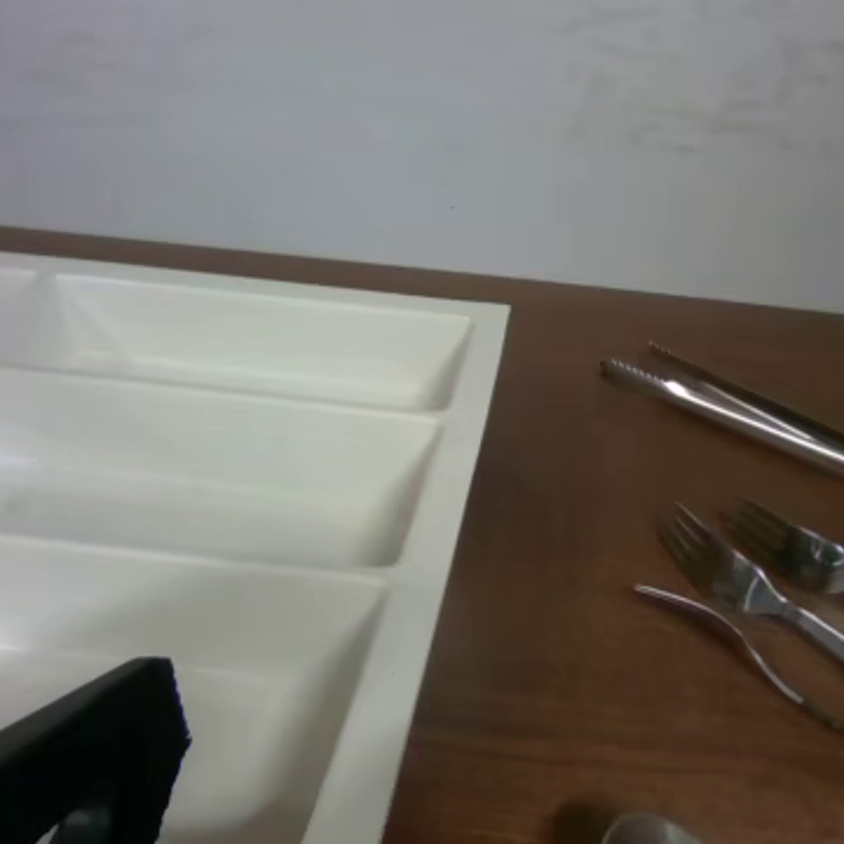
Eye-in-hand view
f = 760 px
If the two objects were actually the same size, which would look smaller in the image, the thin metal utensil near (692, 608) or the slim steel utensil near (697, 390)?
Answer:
the slim steel utensil
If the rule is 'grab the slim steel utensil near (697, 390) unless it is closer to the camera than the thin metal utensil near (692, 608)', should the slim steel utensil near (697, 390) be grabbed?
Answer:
yes
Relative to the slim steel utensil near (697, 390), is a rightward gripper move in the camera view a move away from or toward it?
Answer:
toward
